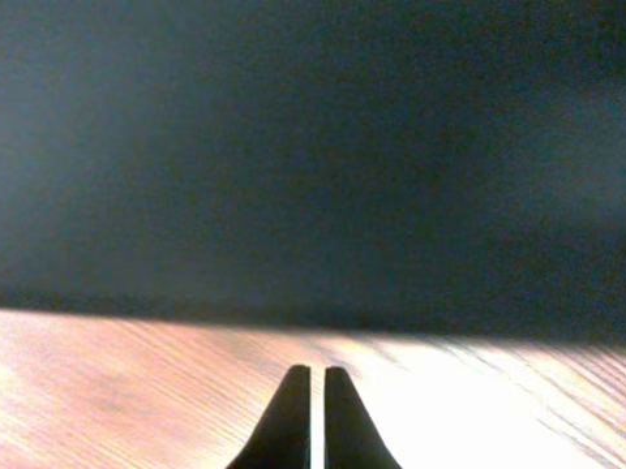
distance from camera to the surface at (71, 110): 0.106 m.
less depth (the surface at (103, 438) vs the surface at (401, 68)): The surface at (401, 68).
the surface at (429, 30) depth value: 0.098 m.
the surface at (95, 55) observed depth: 0.102 m.
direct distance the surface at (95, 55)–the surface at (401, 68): 0.074 m.
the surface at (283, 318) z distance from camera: 0.116 m.
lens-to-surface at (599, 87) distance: 0.100 m.
